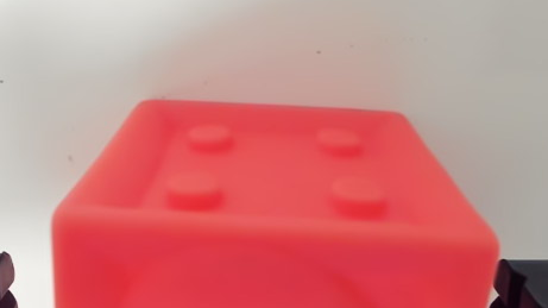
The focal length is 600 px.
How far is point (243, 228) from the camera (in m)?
0.073
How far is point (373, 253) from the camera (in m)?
0.074
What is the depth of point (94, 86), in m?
0.117
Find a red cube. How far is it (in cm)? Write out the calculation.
Pixel: (265, 251)
Edge pixels: (55, 249), (497, 249)
Apparent size = 497 − 55 = 442 px
Actual size ≈ 5.4 cm
Depth = focal length × actual size / apparent size = 600 × 5.4 / 442 = 7.3 cm
